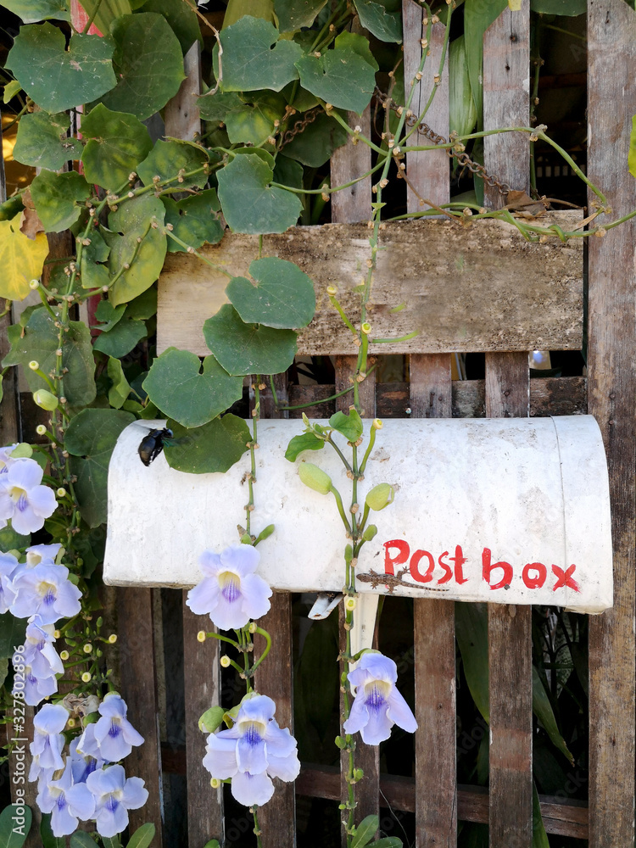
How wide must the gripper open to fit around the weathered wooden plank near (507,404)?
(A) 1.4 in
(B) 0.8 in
(A) 1.4 in
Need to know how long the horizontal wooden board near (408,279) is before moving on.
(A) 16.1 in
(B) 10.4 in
(A) 16.1 in
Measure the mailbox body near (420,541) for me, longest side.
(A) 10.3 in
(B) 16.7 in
(B) 16.7 in
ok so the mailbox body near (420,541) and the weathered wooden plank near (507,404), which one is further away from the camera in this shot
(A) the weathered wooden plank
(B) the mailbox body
(A) the weathered wooden plank
